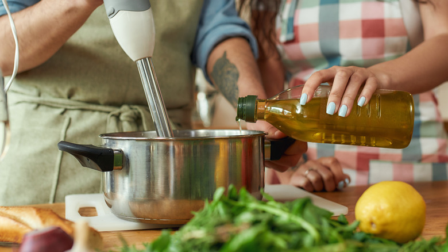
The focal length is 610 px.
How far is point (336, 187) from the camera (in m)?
1.097
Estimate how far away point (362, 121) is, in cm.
87.6
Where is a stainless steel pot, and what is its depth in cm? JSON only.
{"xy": [175, 169], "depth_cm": 78.0}
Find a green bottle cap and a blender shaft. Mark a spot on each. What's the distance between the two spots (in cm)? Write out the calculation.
Green bottle cap: at (247, 109), depth ≈ 86.4 cm
Blender shaft: at (154, 98), depth ≈ 88.9 cm
Difference across the image ≈ 13.5 cm
Depth difference = 88.9 - 86.4 = 2.5 cm
Total distance = √(difference across the image² + depth difference²) = √(13.5² + 2.5²) = 13.7 cm
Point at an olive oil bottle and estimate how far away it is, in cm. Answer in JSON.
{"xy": [335, 128], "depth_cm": 88.5}
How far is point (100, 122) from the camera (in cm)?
115.8
